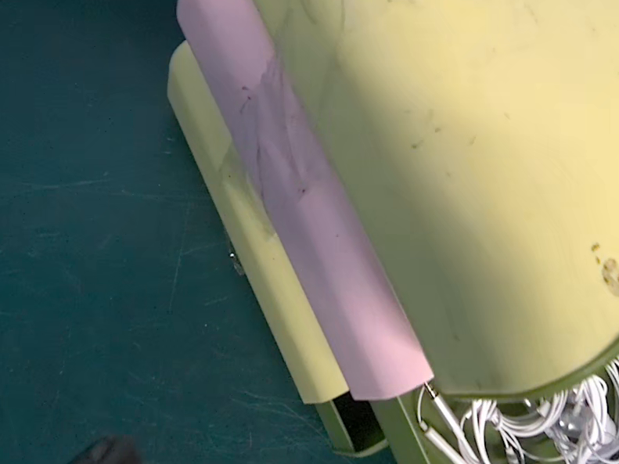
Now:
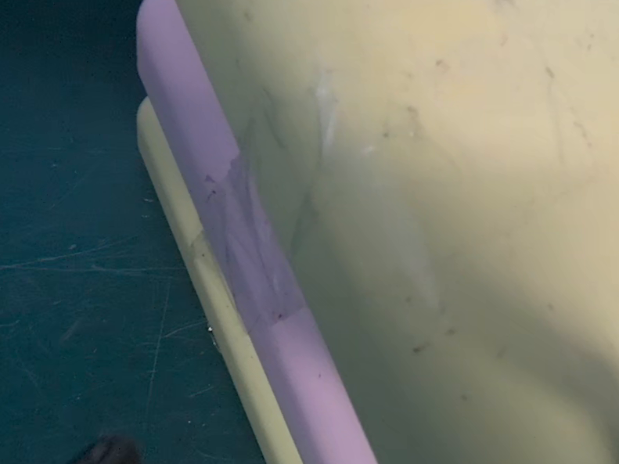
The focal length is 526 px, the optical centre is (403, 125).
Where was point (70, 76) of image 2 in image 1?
[103, 32]
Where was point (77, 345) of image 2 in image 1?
[111, 255]
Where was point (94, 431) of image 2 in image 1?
[125, 326]
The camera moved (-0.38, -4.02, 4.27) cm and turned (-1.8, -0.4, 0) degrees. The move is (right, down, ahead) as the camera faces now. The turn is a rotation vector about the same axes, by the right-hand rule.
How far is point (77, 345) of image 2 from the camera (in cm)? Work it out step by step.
Match in image 1: (111, 255)
Lens distortion: small, but non-square pixels can throw off triangulation
Depth by eye ~ 25.0 cm
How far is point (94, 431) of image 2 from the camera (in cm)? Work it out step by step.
Match in image 1: (125, 326)
Lens distortion: small, but non-square pixels can throw off triangulation
Depth by eye ~ 24.1 cm
